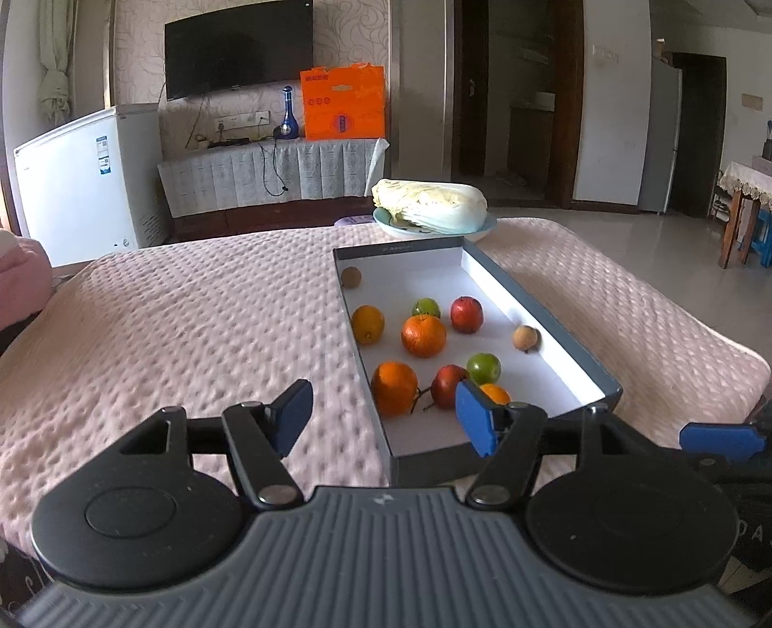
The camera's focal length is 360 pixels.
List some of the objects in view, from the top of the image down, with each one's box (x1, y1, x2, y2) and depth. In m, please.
black television: [165, 0, 313, 100], 1.578 m
gray refrigerator: [638, 58, 682, 213], 2.299 m
orange shopping bag: [300, 63, 385, 140], 1.548 m
blue vase: [274, 86, 299, 140], 1.791 m
light blue plate: [373, 207, 496, 242], 0.508 m
gray storage box: [333, 237, 622, 487], 0.231 m
red apple: [450, 296, 484, 334], 0.329 m
green lime: [412, 298, 441, 318], 0.344 m
orange fruit: [351, 305, 385, 345], 0.321 m
orange fruit: [401, 314, 447, 358], 0.300 m
green lime: [467, 353, 501, 386], 0.271 m
orange fruit: [371, 362, 418, 417], 0.240 m
red apple: [430, 364, 469, 410], 0.249 m
orange fruit: [480, 384, 511, 405], 0.233 m

